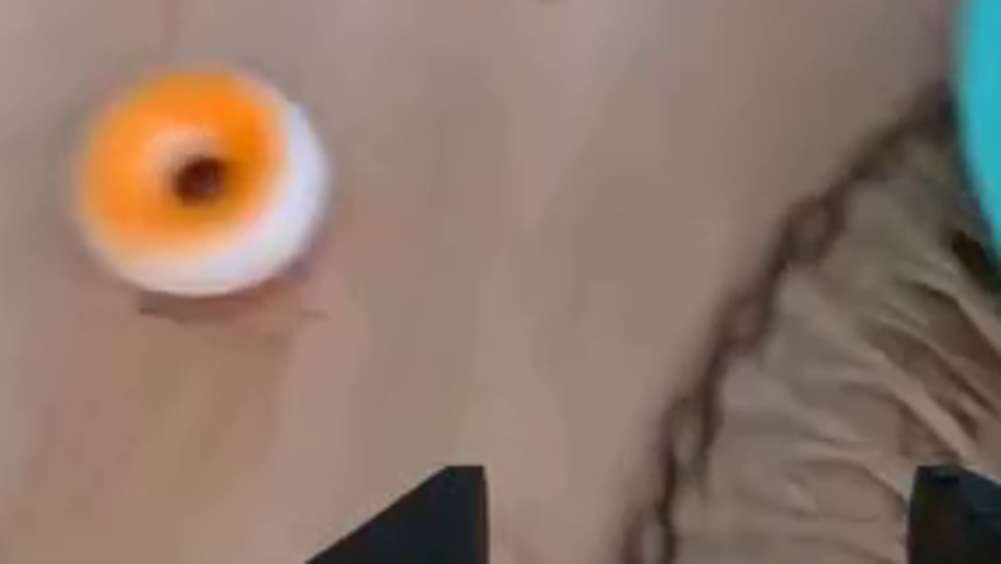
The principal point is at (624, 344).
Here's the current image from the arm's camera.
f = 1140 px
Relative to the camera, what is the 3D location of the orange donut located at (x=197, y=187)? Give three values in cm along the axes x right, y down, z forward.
(-8.5, -3.0, 23.1)
